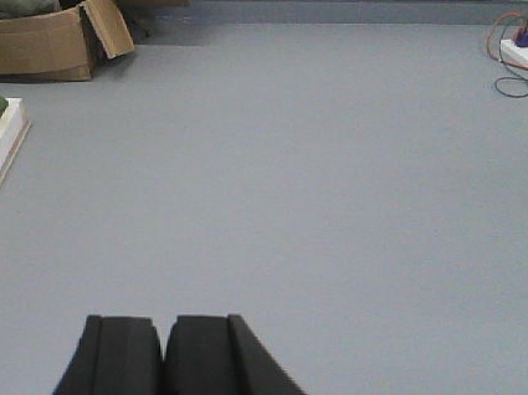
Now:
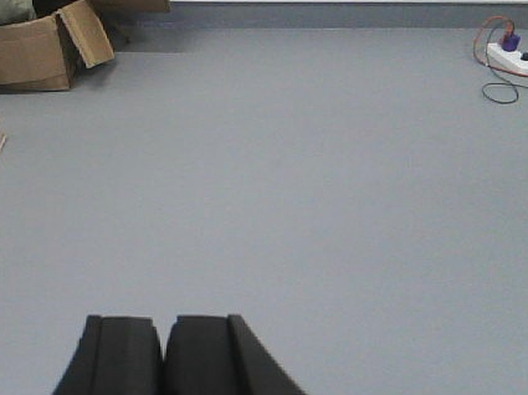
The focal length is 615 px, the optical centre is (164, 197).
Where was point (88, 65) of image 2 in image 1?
[110, 56]
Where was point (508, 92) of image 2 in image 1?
[521, 86]
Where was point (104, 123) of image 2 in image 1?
[125, 111]
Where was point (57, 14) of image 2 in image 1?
[81, 6]
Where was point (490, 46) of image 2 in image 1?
[503, 42]
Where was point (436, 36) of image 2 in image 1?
[450, 32]
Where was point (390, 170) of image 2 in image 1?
[402, 159]
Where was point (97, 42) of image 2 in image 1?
[118, 34]
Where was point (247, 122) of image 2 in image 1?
[263, 112]
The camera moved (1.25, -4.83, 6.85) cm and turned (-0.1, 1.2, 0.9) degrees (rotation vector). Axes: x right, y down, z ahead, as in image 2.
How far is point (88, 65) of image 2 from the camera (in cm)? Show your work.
In image 1: (110, 56)
Lens distortion: small
Without the rotation = (110, 56) rotated by (0.1, -1.2, -0.9) degrees = (95, 56)
Parallax in y = 56 − 65 = -9 px, too small to triangulate
Estimated depth ≈ 204.5 cm
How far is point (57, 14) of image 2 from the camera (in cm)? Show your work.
In image 1: (81, 6)
Lens distortion: small
Without the rotation = (81, 6) rotated by (0.1, -1.2, -0.9) degrees = (65, 6)
Parallax in x = 65 − 57 = 8 px, too small to triangulate
Estimated depth ≈ 200.6 cm
